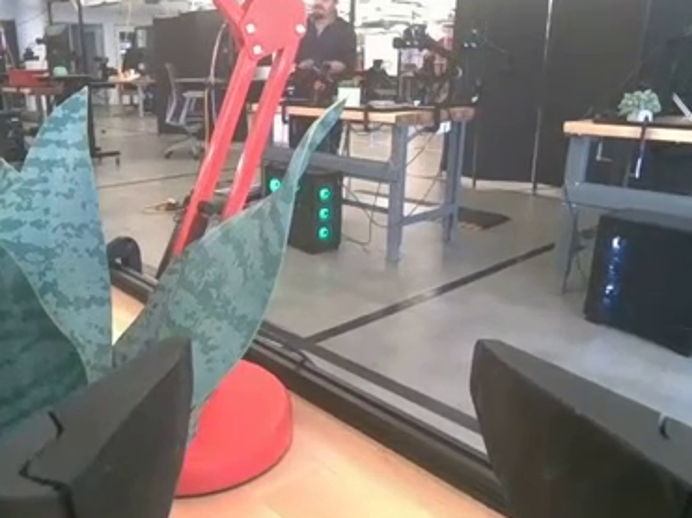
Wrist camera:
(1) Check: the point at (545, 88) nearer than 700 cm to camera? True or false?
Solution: true
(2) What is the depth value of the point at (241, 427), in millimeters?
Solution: about 386 mm
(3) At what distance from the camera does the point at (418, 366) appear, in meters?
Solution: about 2.305 m
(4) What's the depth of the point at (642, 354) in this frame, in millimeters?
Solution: about 2499 mm
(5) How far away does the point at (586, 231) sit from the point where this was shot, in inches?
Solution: about 135.7 in
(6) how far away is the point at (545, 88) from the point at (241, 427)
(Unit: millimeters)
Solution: about 4200 mm
